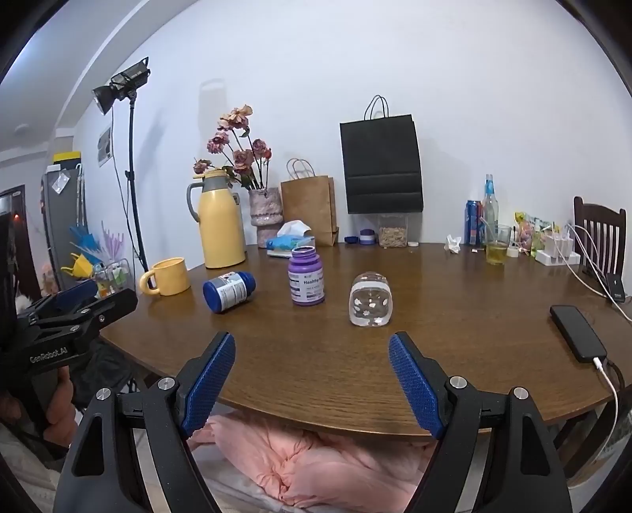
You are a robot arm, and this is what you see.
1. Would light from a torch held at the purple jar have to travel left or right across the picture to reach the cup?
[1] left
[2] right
[1] left
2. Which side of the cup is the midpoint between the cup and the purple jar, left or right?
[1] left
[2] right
[2] right
